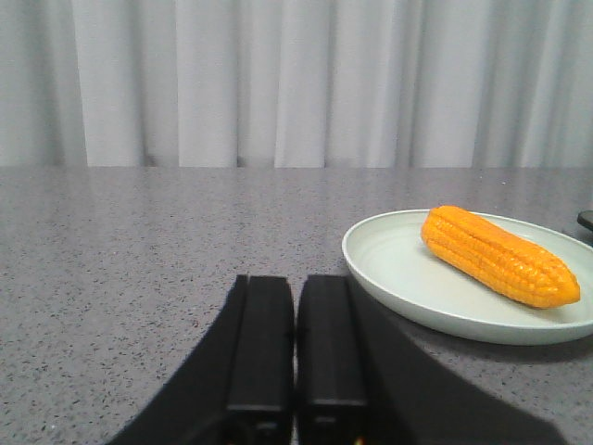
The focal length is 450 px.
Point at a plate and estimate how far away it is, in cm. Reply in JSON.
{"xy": [387, 257], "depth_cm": 38.9}
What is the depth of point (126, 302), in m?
0.322
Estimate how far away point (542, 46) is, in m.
0.685
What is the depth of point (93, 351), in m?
0.269
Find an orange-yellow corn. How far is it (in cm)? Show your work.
Position in the image: (510, 263)
Endpoints: (488, 286), (515, 234)
Apparent size = √((515 - 488)² + (286 - 234)²) = 59 px
Actual size ≈ 4.3 cm
Depth = focal length × actual size / apparent size = 450 × 4.3 / 59 = 32.8 cm
